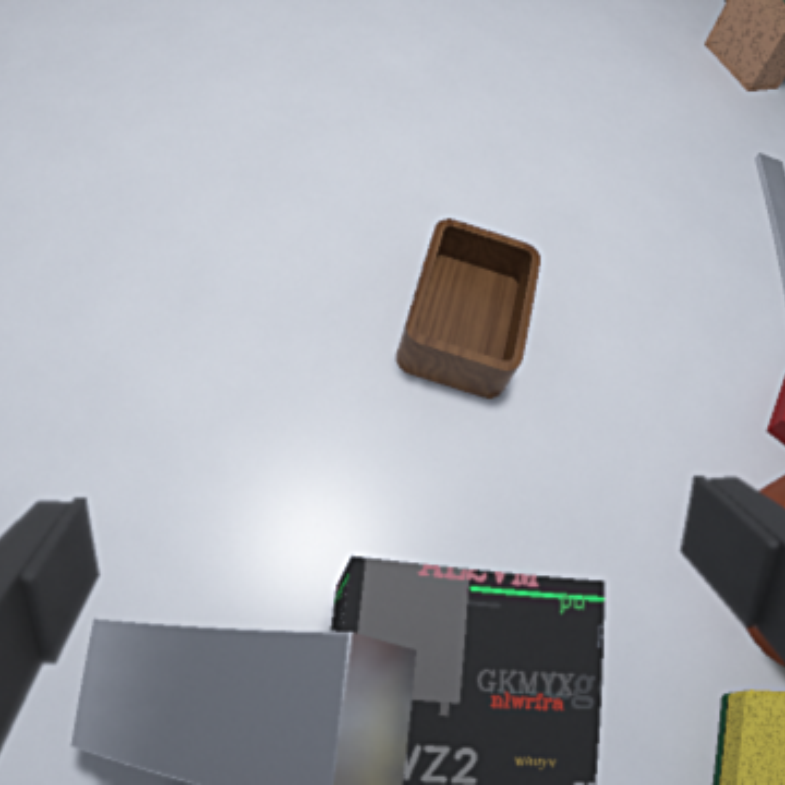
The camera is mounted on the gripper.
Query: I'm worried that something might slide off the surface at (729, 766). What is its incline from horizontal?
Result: 89 deg
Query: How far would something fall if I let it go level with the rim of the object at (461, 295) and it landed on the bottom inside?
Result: 27 mm
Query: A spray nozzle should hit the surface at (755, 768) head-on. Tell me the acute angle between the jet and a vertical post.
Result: 1 deg
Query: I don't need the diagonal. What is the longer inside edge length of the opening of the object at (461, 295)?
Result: 71 mm
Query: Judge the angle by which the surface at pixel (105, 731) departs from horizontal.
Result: 41 deg
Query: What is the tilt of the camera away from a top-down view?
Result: 27 deg
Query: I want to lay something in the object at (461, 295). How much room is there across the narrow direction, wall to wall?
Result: 49 mm
